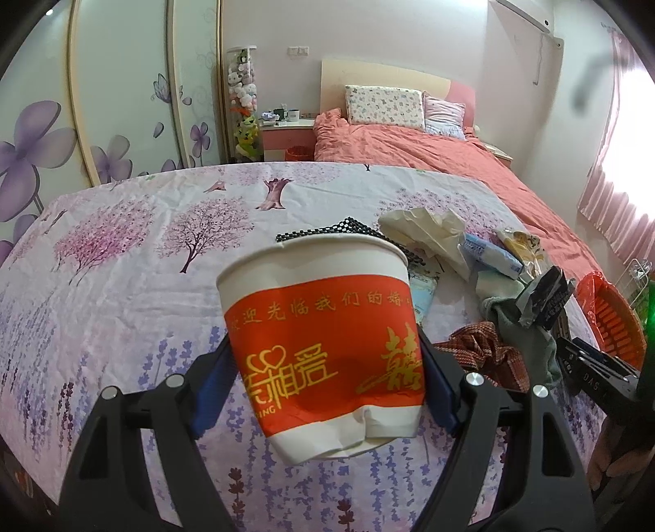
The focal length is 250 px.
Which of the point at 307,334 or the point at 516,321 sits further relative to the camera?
the point at 516,321

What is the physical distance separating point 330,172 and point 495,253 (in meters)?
0.296

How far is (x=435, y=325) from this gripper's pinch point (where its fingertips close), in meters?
0.117

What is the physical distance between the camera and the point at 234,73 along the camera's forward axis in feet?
4.756

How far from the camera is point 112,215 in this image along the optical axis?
0.990 feet

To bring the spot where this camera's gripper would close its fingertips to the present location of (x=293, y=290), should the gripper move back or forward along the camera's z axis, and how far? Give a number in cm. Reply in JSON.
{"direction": "back", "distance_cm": 4.2}

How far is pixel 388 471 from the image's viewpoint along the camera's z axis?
11.6 cm

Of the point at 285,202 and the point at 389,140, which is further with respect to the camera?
the point at 389,140

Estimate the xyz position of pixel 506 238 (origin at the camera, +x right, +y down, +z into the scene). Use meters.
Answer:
(0.233, -0.038, 0.264)

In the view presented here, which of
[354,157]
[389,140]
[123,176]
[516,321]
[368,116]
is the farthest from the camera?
[368,116]

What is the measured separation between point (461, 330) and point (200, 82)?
2033 millimetres

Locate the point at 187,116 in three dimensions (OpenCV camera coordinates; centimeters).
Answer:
(-89.5, -97.7, 122.8)

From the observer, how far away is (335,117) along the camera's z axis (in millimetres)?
1641

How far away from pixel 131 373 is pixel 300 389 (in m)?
0.168

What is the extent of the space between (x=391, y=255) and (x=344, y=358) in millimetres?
46

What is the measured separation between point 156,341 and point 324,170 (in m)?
0.360

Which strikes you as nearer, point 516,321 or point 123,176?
point 516,321

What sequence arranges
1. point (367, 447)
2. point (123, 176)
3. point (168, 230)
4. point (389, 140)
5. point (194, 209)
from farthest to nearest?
1. point (389, 140)
2. point (123, 176)
3. point (194, 209)
4. point (168, 230)
5. point (367, 447)

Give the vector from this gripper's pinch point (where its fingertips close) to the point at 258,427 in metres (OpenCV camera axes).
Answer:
(-0.044, 0.068, 0.003)

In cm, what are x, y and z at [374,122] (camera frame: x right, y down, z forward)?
(37.5, -112.3, 168.9)

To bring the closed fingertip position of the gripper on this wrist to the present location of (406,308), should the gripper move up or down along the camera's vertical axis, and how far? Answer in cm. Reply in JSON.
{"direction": "up", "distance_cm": 1.9}

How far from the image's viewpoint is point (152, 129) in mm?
940

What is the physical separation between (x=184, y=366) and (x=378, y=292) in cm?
15.8

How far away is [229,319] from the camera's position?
90 millimetres

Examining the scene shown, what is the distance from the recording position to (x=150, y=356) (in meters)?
0.158

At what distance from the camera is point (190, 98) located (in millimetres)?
1200

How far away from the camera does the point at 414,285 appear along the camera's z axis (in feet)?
0.689
